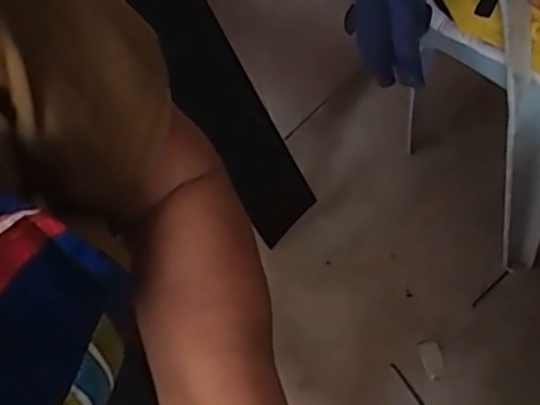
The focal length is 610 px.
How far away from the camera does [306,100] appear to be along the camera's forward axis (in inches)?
50.71

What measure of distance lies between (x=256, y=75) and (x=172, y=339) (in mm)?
938

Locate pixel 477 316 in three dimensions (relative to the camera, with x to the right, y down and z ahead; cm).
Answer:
(36.0, 19.8, 100.7)

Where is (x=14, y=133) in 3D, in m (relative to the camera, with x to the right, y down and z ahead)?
(-0.089, -0.025, 0.254)

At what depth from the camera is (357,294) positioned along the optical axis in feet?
3.608

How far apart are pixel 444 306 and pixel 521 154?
302mm

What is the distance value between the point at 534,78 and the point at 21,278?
71.2 centimetres

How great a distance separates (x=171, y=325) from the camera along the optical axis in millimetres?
329

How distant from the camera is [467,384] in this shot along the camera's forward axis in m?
0.941

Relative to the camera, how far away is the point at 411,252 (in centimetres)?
110.0

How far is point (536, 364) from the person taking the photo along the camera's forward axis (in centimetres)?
89.8

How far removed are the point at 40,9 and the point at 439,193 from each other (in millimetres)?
1020

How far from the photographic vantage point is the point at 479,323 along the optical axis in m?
0.995

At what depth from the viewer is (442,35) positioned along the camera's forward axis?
0.875 m

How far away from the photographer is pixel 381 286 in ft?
3.578

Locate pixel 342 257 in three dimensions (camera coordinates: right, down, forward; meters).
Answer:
(0.141, 0.102, 1.141)
